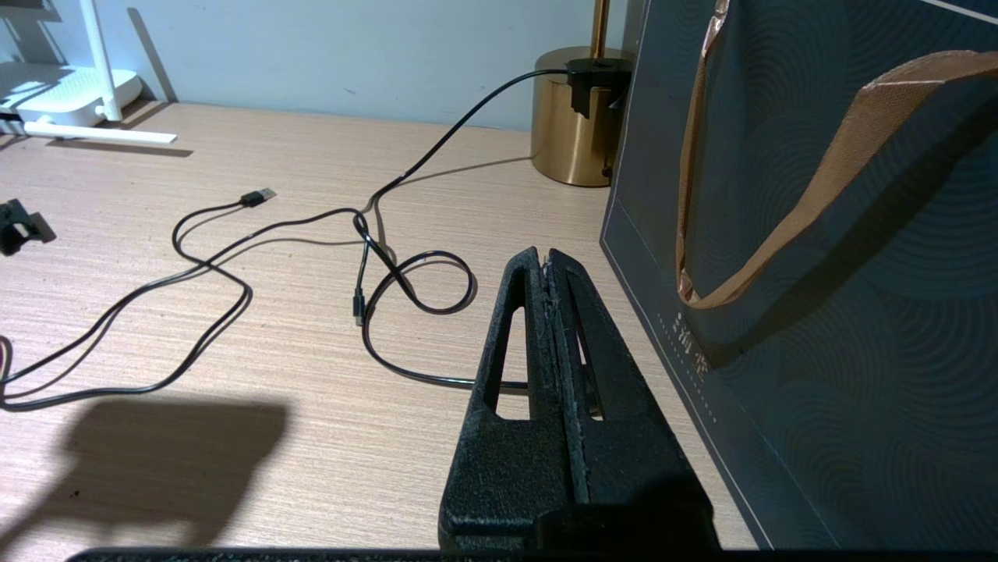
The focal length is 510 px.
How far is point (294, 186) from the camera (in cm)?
51.1
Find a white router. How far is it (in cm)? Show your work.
Location: (64, 98)
Edges: (23, 133), (127, 70)
Size in the image = sqrt((127 - 23)**2 + (133 - 70)**2) = 122 px
Real size ~ 13.4 cm
Distance = focal length * real size / size in the image = 510 * 13.4 / 122 = 56.0 cm
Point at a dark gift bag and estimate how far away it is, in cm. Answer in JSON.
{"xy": [801, 225], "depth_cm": 17.5}
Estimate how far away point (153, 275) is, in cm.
41.2
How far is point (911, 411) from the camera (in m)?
0.176
